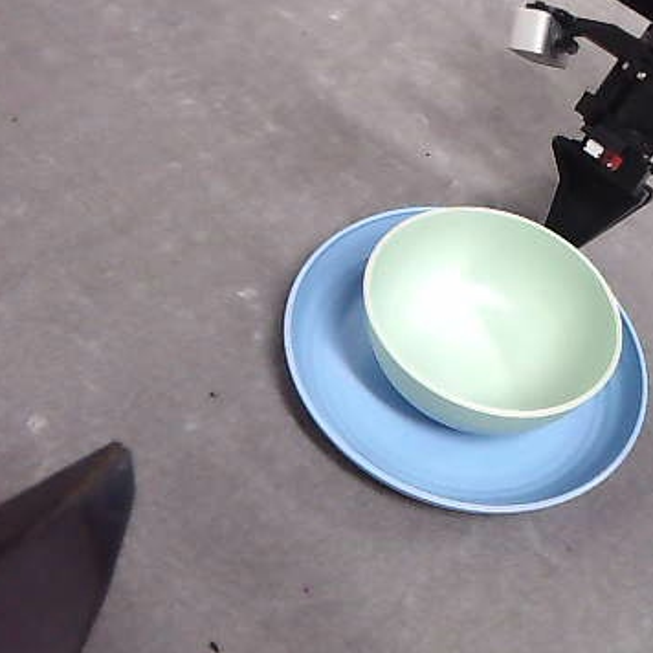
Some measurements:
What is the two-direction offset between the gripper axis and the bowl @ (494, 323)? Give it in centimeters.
Right by 2.7 cm, then down by 13.1 cm
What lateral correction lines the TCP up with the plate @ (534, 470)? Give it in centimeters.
Right by 4.4 cm
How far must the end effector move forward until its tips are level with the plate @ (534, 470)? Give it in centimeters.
About 25.2 cm
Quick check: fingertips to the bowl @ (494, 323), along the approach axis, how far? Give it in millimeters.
About 334 mm
